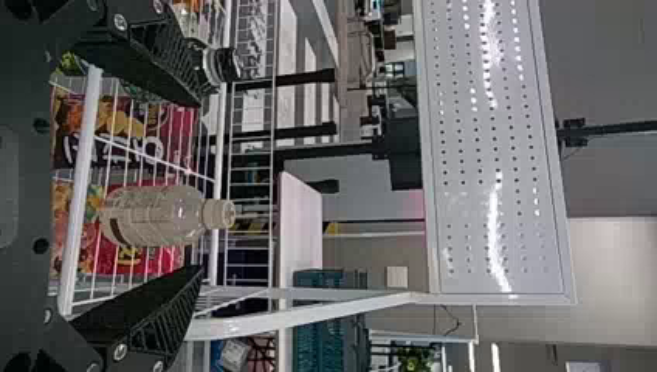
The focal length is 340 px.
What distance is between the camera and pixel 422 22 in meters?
0.522
